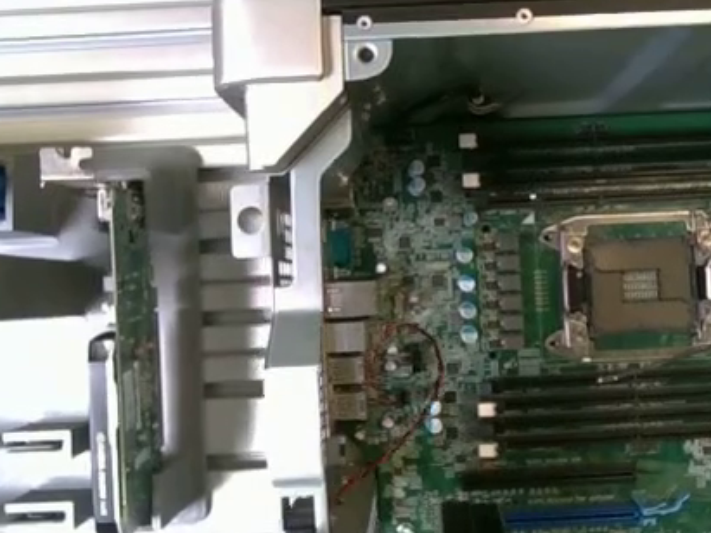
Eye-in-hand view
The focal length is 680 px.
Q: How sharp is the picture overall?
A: Slightly soft and blurry
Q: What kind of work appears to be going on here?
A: Computer assembly or disassembly
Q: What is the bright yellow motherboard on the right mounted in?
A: The motherboard is green, not bright yellow, and it sits in a metal computer case.
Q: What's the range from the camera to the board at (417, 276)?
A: 36.0 cm
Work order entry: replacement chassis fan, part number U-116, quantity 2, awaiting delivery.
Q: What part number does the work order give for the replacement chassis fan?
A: The part number given is U-116.
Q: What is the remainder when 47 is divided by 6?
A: The remainder is 5, since 6 times 7 is 42.
